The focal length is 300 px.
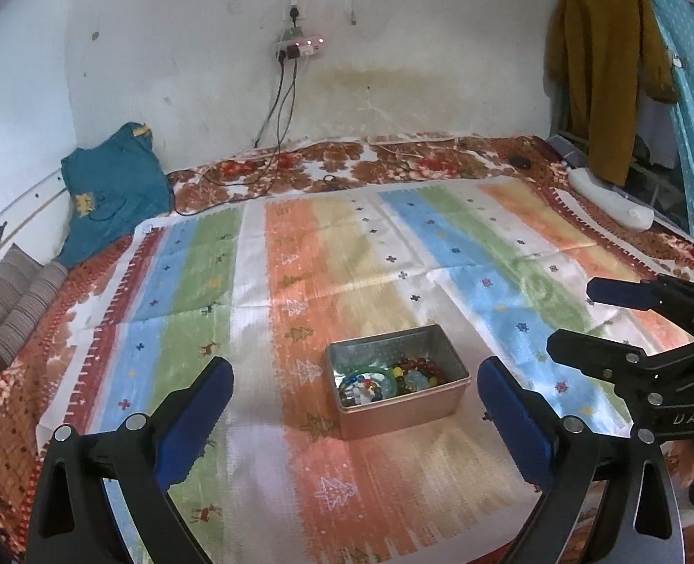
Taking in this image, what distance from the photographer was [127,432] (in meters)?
0.061

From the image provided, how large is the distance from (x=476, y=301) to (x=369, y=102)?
2.942 ft

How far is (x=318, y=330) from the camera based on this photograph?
448 mm

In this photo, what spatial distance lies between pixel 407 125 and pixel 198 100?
0.821 m

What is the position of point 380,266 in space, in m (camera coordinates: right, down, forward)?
(0.062, -0.029, 0.559)

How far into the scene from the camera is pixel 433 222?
0.699m

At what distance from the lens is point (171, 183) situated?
0.915m

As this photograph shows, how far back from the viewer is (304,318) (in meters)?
0.467

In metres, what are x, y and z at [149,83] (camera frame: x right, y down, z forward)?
(-0.755, -0.741, 0.778)

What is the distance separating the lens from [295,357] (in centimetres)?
40.3

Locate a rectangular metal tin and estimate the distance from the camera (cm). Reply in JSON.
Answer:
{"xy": [401, 407], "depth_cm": 28.5}

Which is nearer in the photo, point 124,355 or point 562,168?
point 124,355

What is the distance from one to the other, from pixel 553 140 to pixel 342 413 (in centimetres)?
147.9

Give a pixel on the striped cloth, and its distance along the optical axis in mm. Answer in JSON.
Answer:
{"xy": [299, 266], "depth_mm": 574}

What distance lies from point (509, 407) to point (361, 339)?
0.884 feet

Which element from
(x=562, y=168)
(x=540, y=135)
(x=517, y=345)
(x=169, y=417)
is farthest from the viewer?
(x=540, y=135)

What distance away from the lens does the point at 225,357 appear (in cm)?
40.2

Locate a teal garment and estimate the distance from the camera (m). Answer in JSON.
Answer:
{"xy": [112, 193], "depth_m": 0.737}

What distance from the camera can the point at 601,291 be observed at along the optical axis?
0.534 ft

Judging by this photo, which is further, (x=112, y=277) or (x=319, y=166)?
(x=319, y=166)

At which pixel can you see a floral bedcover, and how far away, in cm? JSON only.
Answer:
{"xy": [399, 161], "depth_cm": 99.1}
